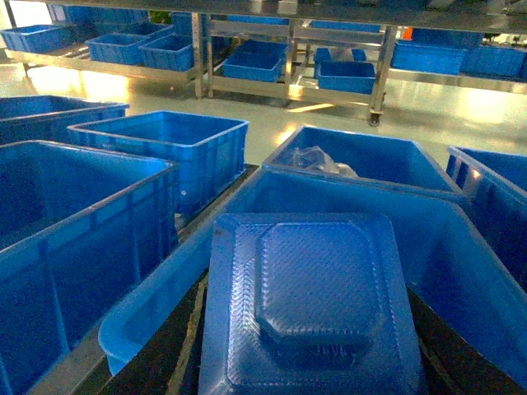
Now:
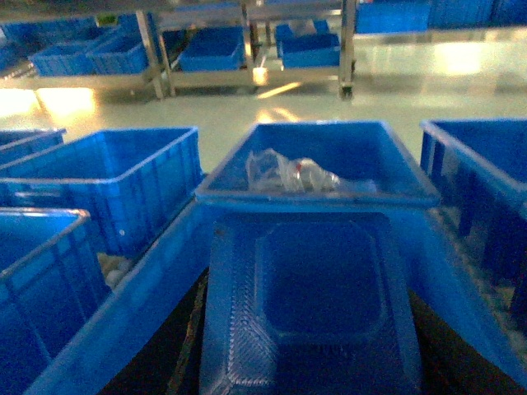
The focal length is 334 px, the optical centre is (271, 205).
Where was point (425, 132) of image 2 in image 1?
[451, 155]
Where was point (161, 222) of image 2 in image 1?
[212, 193]
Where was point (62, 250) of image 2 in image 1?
[157, 186]
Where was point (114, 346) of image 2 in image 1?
hidden
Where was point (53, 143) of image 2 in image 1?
[117, 115]
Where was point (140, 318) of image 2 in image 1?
hidden
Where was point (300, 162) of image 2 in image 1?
[337, 164]
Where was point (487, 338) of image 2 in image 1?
[498, 274]
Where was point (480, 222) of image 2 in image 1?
[493, 230]
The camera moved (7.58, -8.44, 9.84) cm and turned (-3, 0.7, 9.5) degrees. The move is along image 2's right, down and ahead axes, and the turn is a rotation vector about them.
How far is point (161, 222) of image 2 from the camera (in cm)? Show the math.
Match in image 1: (212, 193)
Lens distortion: small
Corrected for the turn = (212, 193) rotated by (3, -0.7, -9.5) degrees = (205, 186)
Parallax in x = 205 - 161 = 44 px
Pixels from centre = 205 - 271 = -66 px
Depth = (focal length · move right - pixels from centre · move ahead) / parallax = (334 · 7.58 - (-66) · 9.84) / 44 = (2531.72 - (-649.44)) / 44 = 3181.16 / 44 = 72.3 cm
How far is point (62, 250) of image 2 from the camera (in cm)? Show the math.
Match in image 1: (157, 186)
Lens distortion: small
Corrected for the turn = (157, 186) rotated by (3, -0.7, -9.5) degrees = (149, 188)
Parallax in x = 149 - 62 = 87 px
Pixels from centre = 149 - 271 = -122 px
Depth = (focal length · move right - pixels from centre · move ahead) / parallax = (334 · 7.58 - (-122) · 9.84) / 87 = (2531.72 - (-1200.48)) / 87 = 3732.2 / 87 = 42.9 cm
